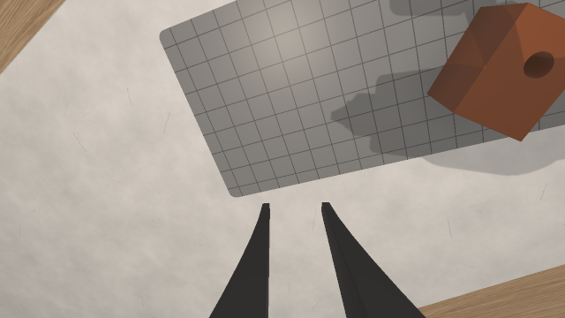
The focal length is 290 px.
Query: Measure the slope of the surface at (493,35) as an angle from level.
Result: 90°
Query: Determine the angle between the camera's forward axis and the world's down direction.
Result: 26°
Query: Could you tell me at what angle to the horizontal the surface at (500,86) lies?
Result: 0°
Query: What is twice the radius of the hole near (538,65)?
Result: 20 mm
